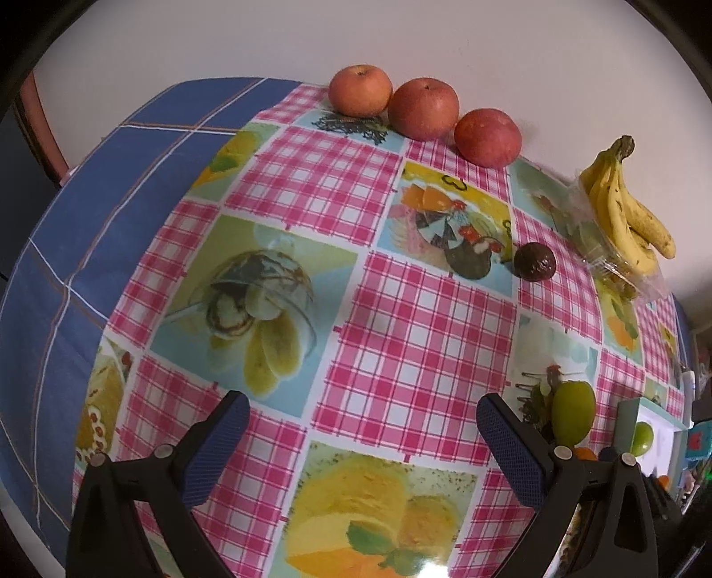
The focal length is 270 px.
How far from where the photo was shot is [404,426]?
0.151 metres

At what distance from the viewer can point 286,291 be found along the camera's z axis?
0.168 m

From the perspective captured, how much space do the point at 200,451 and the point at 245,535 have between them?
10.5 centimetres

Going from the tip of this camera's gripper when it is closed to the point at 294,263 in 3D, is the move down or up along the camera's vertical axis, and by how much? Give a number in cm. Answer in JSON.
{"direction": "up", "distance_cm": 6.7}

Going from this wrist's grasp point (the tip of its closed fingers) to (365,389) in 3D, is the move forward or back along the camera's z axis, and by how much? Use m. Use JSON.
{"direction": "forward", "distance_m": 0.026}

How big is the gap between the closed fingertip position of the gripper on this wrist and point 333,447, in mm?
46

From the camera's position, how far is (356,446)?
143 millimetres

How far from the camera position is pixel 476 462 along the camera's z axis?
148 mm

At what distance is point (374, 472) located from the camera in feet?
0.456

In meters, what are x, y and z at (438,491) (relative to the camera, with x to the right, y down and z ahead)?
(0.049, 0.112, 0.139)

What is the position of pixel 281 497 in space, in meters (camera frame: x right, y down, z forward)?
(-0.045, 0.106, 0.126)

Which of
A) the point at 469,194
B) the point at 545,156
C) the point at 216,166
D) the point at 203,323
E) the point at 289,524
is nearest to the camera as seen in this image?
the point at 289,524

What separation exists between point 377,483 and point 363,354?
0.262 feet

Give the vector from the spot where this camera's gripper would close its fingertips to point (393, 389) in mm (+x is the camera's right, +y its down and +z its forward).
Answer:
(20, 11, 28)

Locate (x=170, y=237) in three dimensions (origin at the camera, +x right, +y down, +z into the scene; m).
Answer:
(-0.147, -0.058, 0.169)

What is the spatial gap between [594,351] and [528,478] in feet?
0.698

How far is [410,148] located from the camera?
242 millimetres

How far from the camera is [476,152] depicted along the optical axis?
0.753 ft

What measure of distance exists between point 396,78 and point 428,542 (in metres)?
0.465

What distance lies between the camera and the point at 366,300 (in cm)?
17.4

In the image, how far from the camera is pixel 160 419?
0.127 meters

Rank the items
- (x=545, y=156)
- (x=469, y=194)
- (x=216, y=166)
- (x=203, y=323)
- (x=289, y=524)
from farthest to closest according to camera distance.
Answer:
(x=545, y=156) → (x=469, y=194) → (x=216, y=166) → (x=203, y=323) → (x=289, y=524)

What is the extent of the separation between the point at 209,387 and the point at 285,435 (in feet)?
0.175

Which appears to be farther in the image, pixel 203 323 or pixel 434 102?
pixel 434 102

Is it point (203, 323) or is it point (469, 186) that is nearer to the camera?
point (203, 323)

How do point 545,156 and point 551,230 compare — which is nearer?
point 551,230

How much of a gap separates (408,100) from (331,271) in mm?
198
